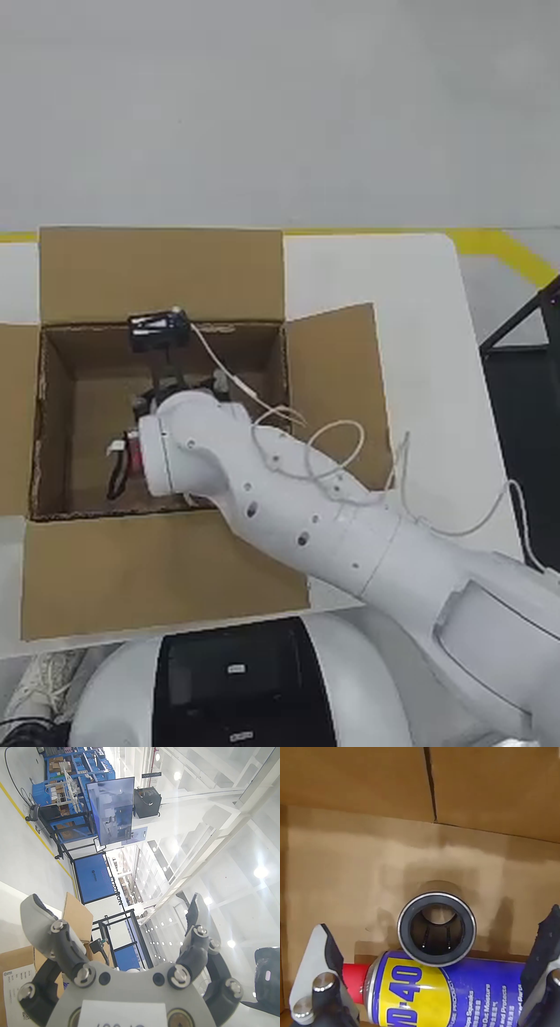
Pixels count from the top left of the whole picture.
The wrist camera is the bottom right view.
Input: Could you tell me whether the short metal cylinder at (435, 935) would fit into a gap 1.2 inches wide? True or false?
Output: False
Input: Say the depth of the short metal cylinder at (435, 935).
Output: 180 millimetres
